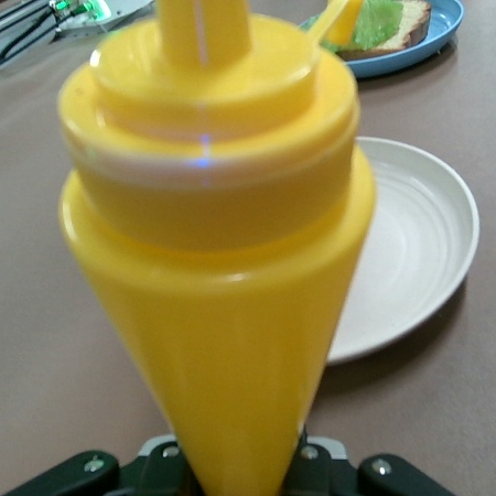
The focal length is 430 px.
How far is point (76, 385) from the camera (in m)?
0.253
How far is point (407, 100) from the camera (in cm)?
39.5
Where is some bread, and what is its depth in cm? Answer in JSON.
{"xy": [412, 32], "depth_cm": 44.8}
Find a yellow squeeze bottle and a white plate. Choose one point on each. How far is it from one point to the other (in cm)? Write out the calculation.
Yellow squeeze bottle: at (218, 195), depth ~ 5.2 cm
White plate: at (419, 248), depth ~ 25.3 cm
Offset across the image ~ 8.9 cm
Depth offset = 25.3 - 5.2 = 20.1 cm
Distance = sqrt(offset across the image**2 + depth offset**2) = sqrt(8.9**2 + 20.1**2) = 22.0 cm
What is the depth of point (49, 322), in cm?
29.7
